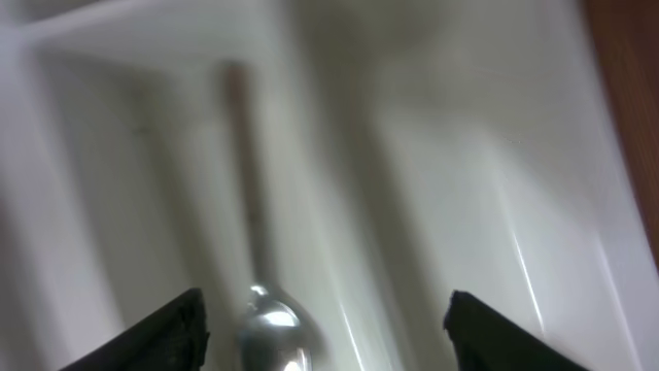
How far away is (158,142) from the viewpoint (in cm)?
18.1

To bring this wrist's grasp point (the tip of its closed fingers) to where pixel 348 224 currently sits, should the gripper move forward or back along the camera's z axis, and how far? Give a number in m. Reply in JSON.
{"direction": "forward", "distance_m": 0.090}

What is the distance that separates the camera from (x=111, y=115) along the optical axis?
0.165m

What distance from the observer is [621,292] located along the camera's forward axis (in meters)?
0.170

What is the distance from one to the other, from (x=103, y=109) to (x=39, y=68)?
0.028m

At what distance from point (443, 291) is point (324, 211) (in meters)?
0.080

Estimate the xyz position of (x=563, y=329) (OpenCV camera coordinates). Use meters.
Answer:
(0.127, 0.078, 0.177)

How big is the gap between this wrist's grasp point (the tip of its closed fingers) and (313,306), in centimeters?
9.6

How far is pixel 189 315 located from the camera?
8.3 centimetres

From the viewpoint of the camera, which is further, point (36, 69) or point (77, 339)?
point (77, 339)

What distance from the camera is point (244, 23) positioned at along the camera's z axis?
157 millimetres

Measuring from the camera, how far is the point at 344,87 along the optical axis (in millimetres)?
184

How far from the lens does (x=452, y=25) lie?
182 mm

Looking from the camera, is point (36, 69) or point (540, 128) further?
point (540, 128)

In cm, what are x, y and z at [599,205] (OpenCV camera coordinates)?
(14.4, 1.1, 17.4)

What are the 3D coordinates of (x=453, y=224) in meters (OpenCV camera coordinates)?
(0.072, 0.022, 0.188)

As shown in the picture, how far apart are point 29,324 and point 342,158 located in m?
0.190

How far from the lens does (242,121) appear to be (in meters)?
0.184

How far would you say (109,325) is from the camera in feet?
0.586

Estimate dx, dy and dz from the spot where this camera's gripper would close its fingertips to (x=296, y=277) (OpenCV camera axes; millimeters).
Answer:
(-17, 17, 90)

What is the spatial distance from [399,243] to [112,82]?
17.1 centimetres

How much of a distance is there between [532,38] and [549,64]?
0.016 metres

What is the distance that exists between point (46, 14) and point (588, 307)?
29.3 centimetres

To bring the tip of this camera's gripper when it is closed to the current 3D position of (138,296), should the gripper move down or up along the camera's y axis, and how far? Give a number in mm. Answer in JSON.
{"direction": "down", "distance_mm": 22}
